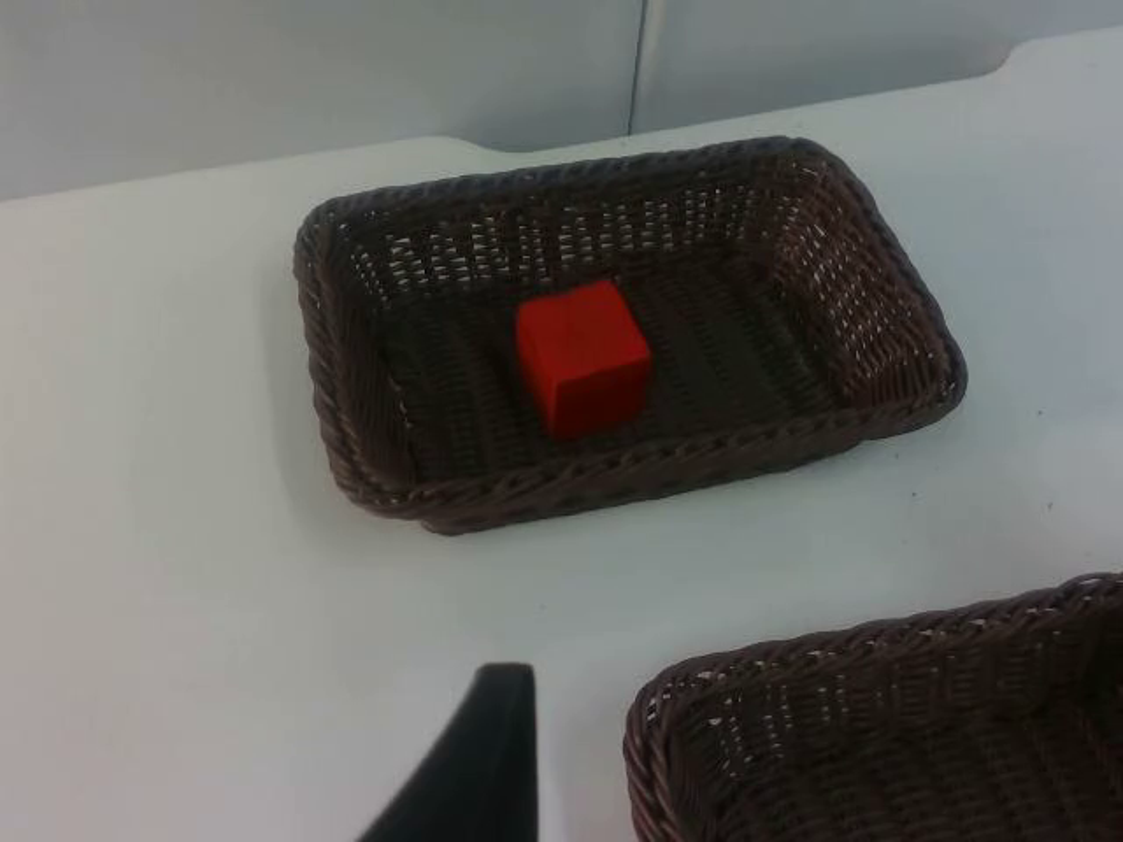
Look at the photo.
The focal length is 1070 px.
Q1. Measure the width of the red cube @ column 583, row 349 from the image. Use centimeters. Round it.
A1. 6 centimeters

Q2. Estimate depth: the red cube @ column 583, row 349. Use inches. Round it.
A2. 19 inches

